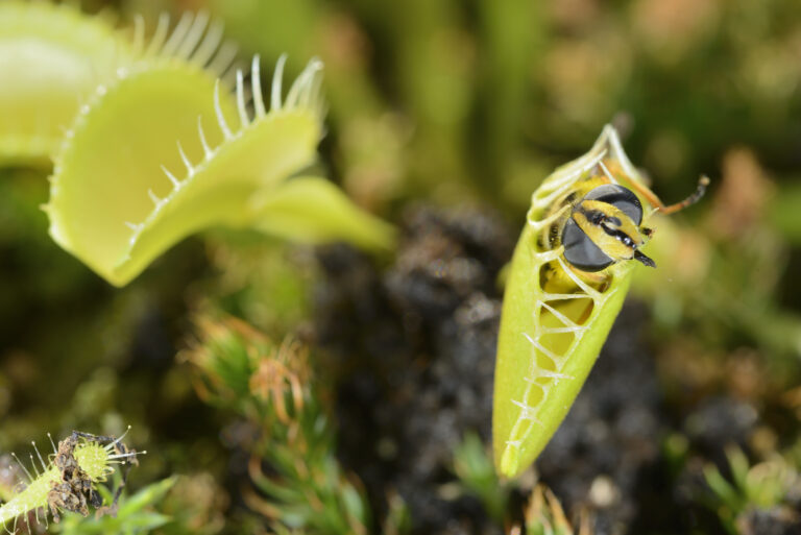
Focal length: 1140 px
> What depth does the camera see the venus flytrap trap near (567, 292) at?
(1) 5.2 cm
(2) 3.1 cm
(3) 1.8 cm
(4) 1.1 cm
(1)
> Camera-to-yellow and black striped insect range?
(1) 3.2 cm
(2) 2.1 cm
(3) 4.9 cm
(3)
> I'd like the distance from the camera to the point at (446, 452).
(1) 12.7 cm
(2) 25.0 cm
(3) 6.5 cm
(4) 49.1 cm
(3)
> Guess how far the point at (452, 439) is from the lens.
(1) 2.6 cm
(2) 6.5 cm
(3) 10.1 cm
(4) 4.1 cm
(2)
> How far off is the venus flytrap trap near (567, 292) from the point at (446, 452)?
1.6 cm
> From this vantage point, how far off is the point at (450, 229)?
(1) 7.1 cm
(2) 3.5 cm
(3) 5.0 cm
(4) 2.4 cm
(1)
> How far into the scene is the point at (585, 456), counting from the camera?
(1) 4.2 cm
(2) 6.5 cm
(2)
